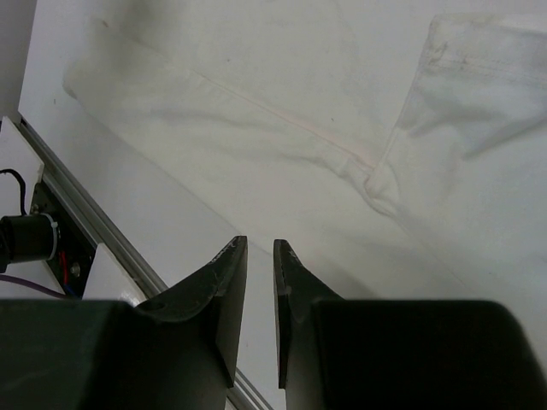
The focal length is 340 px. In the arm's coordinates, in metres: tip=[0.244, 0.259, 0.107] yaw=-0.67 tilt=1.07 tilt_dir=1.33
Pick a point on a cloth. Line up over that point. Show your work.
Cloth: at (441, 221)
Where the gripper would land: (346, 239)
Offset right in the picture ≈ 0.057 m
Offset up in the picture ≈ 0.012 m
Picture right, in the arm's axes = (cos(yaw), sin(yaw)) = (cos(-0.67), sin(-0.67)) = (0.784, -0.621)
Picture up, in the arm's axes = (-sin(yaw), cos(yaw)) = (0.621, 0.784)
Move = offset right × picture right + offset up × picture up = 0.057 × (0.784, -0.621) + 0.012 × (0.621, 0.784) = (0.052, -0.026) m
Goal = tip + move = (0.244, 0.259) + (0.052, -0.026) = (0.296, 0.233) m
Distance to move = √(0.052² + (-0.026)²) = 0.058 m
Lined up to begin with (within 0.02 m)? 0.058 ≥ 0.02, so no
